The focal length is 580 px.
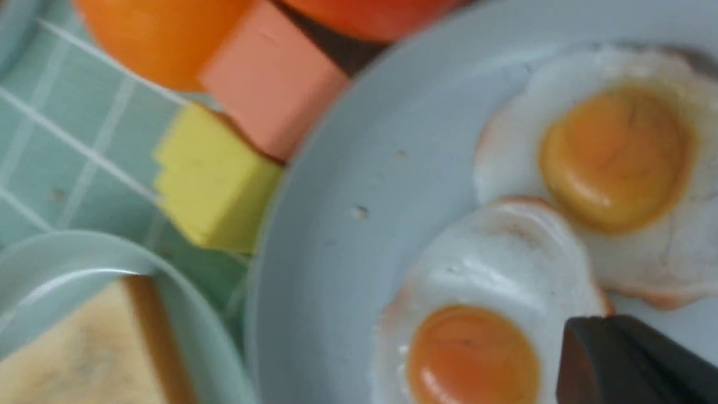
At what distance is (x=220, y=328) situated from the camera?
206 millimetres

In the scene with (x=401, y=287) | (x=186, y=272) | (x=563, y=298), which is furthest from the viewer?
(x=186, y=272)

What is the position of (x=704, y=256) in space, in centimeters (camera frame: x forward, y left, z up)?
(16.2, -9.6, -1.5)

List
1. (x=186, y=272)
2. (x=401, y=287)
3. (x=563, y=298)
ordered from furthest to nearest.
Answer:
(x=186, y=272), (x=401, y=287), (x=563, y=298)

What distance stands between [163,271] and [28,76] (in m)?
0.148

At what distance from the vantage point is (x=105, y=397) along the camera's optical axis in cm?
21.9

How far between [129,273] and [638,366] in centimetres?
20.4

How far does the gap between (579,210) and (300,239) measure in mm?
94

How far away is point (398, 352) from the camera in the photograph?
0.183 meters

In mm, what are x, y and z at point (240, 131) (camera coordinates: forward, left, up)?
(199, 40, 24)

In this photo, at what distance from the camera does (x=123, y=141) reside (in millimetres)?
267

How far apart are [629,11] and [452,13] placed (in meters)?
0.053

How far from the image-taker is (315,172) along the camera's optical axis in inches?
8.13

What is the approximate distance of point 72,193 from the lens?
0.280 m

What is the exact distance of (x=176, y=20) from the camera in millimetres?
186

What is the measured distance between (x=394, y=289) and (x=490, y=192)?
4.6cm

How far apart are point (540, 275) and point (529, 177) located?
3.2cm

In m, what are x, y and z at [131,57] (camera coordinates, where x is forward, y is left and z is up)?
(0.209, 0.080, 0.050)

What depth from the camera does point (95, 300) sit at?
0.754 ft

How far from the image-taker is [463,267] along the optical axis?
0.181 meters

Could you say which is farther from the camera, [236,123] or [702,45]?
[236,123]

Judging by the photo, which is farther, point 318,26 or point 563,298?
point 318,26

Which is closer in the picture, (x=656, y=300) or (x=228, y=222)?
(x=656, y=300)
